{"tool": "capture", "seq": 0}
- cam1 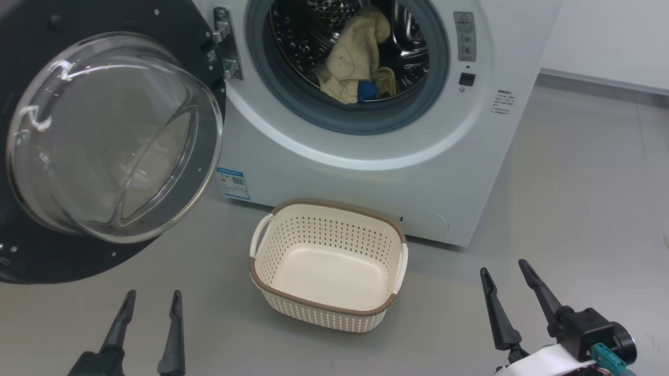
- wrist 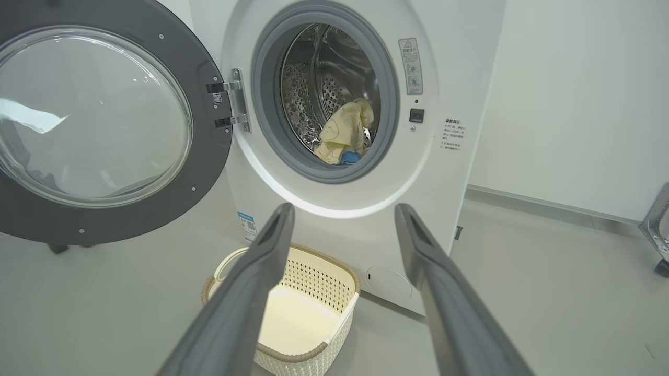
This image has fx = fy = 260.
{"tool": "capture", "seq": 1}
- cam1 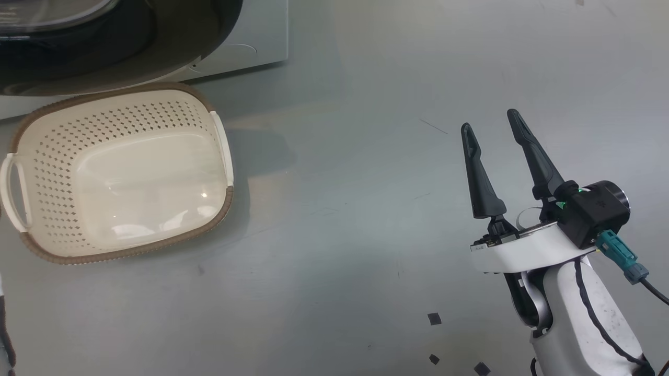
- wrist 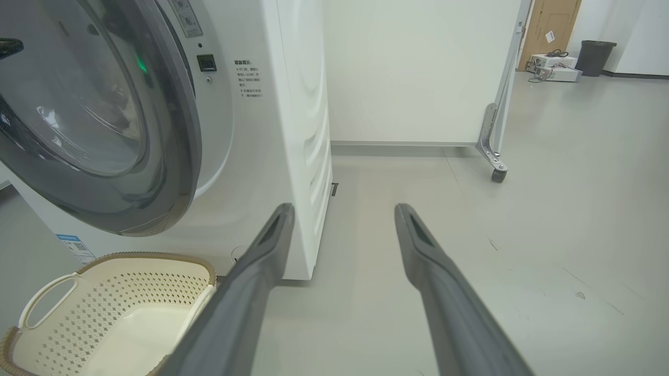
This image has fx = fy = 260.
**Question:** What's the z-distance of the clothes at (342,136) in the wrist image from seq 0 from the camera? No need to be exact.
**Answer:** 583 mm.

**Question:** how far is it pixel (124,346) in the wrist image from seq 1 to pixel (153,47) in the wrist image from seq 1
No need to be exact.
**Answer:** 518 mm.

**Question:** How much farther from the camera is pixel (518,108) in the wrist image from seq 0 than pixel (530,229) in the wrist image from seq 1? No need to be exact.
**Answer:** 115 mm.

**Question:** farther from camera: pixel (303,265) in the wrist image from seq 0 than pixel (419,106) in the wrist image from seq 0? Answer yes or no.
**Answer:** Yes.

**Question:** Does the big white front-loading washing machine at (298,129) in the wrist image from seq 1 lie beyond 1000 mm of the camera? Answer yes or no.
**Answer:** No.

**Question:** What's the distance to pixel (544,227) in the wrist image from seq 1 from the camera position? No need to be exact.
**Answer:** 663 mm.

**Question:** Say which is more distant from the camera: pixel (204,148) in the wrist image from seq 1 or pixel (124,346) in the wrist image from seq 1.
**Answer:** Pixel (124,346) in the wrist image from seq 1.

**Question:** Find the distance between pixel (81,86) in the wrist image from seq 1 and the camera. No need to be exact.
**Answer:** 421 mm.

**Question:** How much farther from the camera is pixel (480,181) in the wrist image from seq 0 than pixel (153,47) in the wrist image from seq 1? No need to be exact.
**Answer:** 692 mm.

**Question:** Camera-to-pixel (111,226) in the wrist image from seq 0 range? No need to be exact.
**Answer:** 446 mm.

